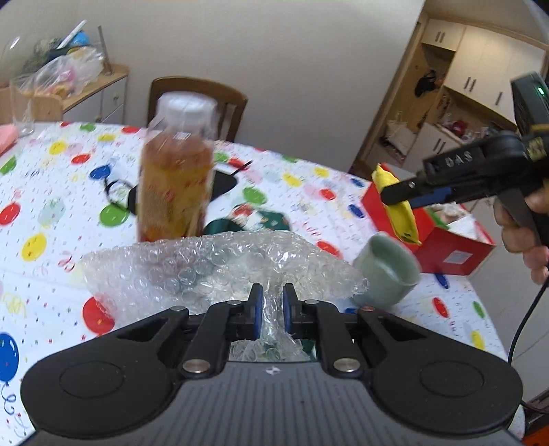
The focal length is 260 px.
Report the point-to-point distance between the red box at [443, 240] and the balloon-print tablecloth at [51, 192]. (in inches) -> The 3D distance between the red box at [443, 240] and the balloon-print tablecloth at [51, 192] comes to 25.4 in.
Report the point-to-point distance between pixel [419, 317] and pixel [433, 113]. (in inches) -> The 3D distance between pixel [419, 317] and pixel [433, 113] comes to 105.4 in.
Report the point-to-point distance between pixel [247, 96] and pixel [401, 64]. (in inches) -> The 3D distance between pixel [247, 96] and pixel [401, 64] comes to 98.4 in.
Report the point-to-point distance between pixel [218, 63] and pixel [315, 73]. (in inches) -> The 3D distance between pixel [218, 63] and pixel [315, 73] comes to 18.3 in.
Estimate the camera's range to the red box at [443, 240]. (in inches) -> The red box at [443, 240] is at a depth of 14.6 in.
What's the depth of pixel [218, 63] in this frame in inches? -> The photo places pixel [218, 63] at a depth of 38.1 in.
